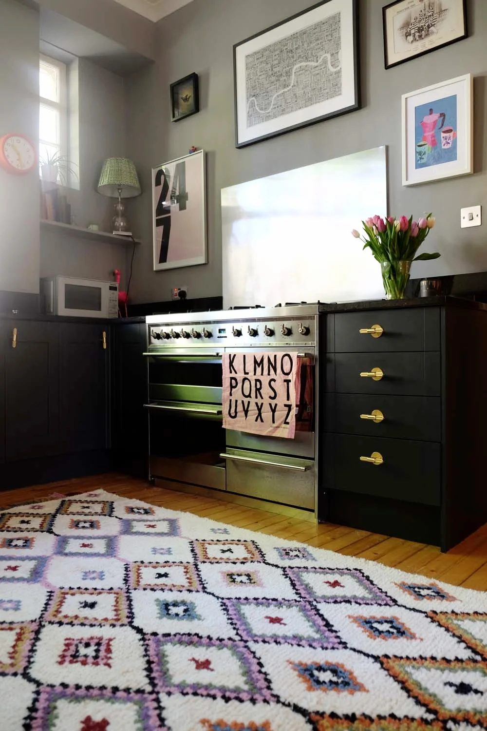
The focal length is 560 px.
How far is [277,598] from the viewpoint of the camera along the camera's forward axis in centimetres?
158

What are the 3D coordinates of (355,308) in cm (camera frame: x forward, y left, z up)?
(220, -44, 22)

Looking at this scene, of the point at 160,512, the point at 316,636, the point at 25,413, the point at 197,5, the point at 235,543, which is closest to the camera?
the point at 316,636

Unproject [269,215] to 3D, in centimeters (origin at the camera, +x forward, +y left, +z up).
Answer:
(323, -15, 86)

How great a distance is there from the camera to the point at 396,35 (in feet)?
8.87

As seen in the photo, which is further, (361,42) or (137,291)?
(137,291)

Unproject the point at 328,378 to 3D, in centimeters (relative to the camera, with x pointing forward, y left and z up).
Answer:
(229, -35, -5)

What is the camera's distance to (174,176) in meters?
3.81

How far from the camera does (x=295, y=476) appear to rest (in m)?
2.40

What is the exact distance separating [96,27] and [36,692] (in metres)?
3.82

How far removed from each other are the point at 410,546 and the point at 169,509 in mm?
1054

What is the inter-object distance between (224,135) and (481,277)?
192 centimetres

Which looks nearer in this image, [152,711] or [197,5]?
[152,711]

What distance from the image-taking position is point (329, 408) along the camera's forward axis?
7.50ft

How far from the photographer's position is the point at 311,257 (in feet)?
9.89

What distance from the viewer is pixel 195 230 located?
366cm

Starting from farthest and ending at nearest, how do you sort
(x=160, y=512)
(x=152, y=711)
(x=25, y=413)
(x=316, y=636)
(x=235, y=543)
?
(x=25, y=413) → (x=160, y=512) → (x=235, y=543) → (x=316, y=636) → (x=152, y=711)

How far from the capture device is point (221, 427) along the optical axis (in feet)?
8.90

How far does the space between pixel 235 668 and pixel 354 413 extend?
1189 millimetres

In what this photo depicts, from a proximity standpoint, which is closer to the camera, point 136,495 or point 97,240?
point 136,495

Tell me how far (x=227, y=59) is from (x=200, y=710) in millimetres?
3545

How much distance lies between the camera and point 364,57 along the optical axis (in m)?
2.85

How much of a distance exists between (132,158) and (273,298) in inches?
70.5
